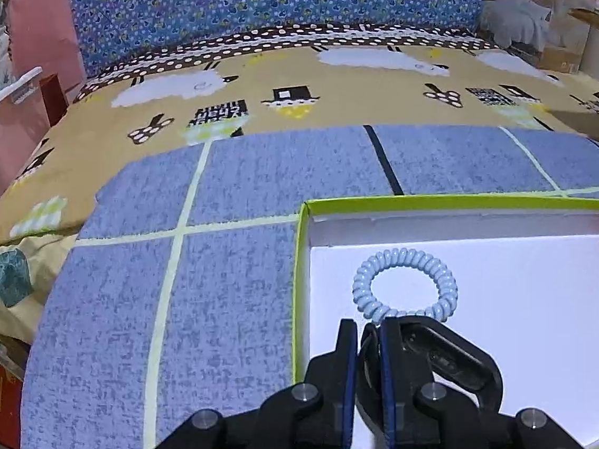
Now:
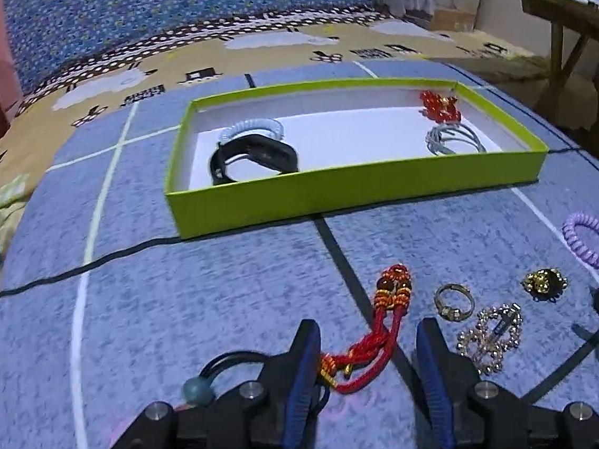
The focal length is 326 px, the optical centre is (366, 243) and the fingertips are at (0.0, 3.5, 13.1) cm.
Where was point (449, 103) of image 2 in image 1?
out of view
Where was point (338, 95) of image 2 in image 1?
[510, 218]
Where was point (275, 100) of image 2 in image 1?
[430, 219]
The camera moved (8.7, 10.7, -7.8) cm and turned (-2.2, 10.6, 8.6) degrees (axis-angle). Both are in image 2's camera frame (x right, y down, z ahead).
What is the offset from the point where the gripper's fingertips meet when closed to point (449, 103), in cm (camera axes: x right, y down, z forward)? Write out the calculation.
In image 1: out of view, so can't triangulate
Depth ≈ 30.5 cm
Right of the camera ≈ 8.5 cm
Down from the camera ≈ -14.4 cm
From the fingertips = (right, down, depth) - fingertips = (8.5, -14.4, 30.5) - (0.0, 3.5, 13.1) = (8.5, -17.9, 17.4) cm
Between the fingers? no
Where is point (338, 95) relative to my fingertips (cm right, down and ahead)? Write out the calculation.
In image 1: (510, 218)
Lens distortion: too large to triangulate
Depth ≈ 29.3 cm
Right of the camera ≈ -2.8 cm
Down from the camera ≈ -14.4 cm
From the fingertips = (right, down, depth) - fingertips = (-2.8, -14.4, 29.3) - (0.0, 3.5, 13.1) = (-2.8, -17.9, 16.2) cm
Between the fingers? no
